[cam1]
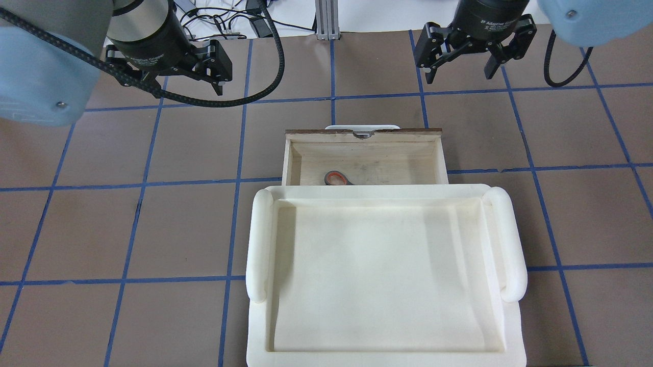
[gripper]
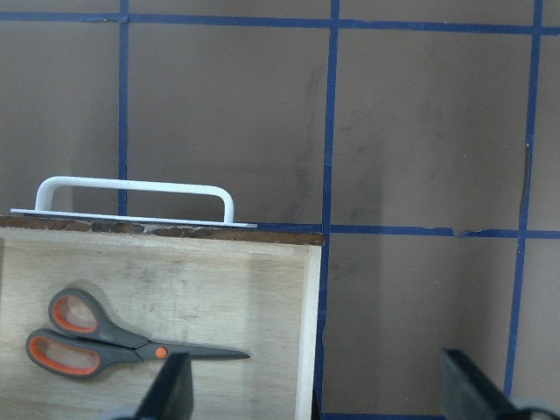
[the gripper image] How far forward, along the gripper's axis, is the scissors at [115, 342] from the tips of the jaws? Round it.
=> 20 cm forward.
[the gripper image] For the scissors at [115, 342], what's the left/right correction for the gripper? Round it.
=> 16 cm to the left, approximately.
